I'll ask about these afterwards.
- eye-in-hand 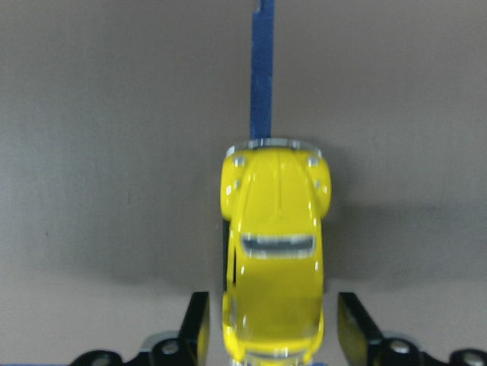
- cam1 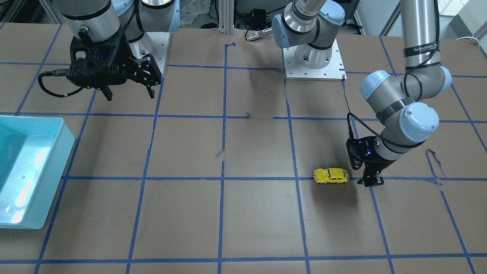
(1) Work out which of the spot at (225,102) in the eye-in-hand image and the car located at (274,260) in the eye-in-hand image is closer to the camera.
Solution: The car located at (274,260) in the eye-in-hand image
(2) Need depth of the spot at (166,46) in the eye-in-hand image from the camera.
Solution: 15.9 centimetres
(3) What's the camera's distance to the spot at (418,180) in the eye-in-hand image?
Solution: 17.1 centimetres
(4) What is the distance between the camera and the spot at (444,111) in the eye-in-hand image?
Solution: 16.7 centimetres
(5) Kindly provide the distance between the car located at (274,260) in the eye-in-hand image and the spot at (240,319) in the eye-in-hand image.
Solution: 2.8 centimetres
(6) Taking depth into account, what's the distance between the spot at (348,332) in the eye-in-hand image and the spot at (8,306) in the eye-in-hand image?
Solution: 16.2 centimetres
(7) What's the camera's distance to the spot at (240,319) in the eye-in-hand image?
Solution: 14.1 centimetres
